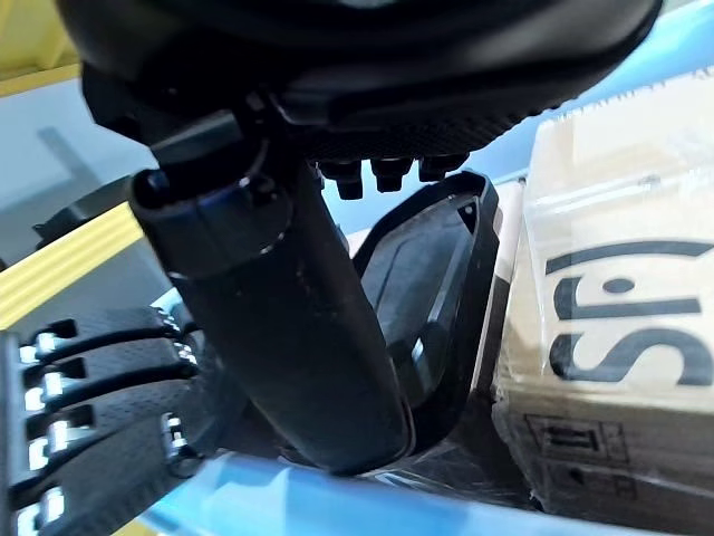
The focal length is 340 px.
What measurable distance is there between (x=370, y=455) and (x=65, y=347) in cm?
10.6

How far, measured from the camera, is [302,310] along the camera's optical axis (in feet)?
0.208

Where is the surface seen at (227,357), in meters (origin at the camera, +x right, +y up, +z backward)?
(-0.027, -0.017, -0.069)

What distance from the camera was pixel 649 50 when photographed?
248 millimetres

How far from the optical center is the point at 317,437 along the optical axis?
8.7 centimetres

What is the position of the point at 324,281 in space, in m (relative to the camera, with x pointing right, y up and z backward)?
(-0.006, -0.001, -0.062)

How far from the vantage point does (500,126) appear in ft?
0.193

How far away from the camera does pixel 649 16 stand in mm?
47

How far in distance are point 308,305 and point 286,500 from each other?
0.105 metres

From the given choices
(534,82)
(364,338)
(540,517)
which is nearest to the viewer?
(534,82)

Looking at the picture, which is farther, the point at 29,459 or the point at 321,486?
the point at 321,486

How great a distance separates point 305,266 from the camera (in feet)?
0.196

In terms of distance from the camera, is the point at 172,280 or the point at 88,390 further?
the point at 88,390

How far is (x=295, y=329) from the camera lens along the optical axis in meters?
0.065

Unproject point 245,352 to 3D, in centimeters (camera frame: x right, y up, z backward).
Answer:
(-2.3, -1.5, -6.7)

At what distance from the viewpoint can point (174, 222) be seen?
0.174 feet

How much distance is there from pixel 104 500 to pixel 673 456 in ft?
0.610

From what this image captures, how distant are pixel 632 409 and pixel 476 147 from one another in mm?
107

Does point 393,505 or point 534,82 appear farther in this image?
point 393,505

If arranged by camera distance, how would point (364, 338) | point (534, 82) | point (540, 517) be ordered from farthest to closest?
point (540, 517) → point (364, 338) → point (534, 82)

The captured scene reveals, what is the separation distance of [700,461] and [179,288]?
16.8cm

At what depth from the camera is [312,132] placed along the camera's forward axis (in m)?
0.058

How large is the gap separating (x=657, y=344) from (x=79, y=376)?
19.5cm
